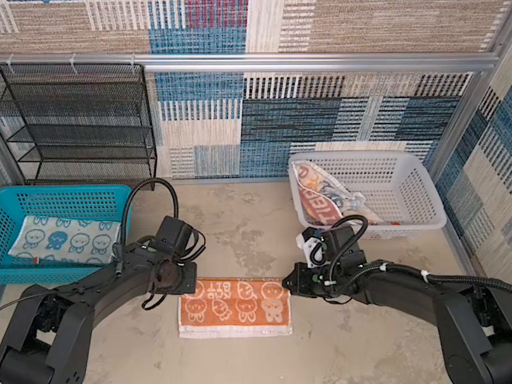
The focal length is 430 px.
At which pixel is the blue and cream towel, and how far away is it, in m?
(49, 238), 1.088 m
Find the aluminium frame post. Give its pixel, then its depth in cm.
(440, 165), 120.3 cm
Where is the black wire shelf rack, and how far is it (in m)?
(62, 123), 1.115 m
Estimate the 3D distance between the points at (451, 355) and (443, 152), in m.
0.822
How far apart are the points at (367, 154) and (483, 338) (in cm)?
76.4
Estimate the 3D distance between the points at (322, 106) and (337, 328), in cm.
54.9
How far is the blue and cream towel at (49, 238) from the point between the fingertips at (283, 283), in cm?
59.8
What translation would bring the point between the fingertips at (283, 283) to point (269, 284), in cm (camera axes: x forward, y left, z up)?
0.1, 3.2, -0.3
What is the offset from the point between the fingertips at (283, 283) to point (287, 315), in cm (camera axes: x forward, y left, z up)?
-0.9, -0.7, -7.1
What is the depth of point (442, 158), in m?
1.196
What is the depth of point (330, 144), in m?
1.187
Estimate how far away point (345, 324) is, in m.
0.950
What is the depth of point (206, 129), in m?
1.139
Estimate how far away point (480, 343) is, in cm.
49.3
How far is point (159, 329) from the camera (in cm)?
94.3
